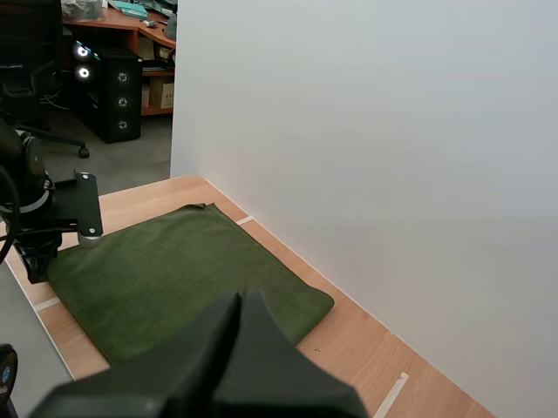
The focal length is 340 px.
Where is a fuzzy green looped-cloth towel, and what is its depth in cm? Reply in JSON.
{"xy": [134, 289], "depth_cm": 55.1}
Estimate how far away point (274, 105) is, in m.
0.66
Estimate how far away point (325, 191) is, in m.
0.64
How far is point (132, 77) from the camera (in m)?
2.15
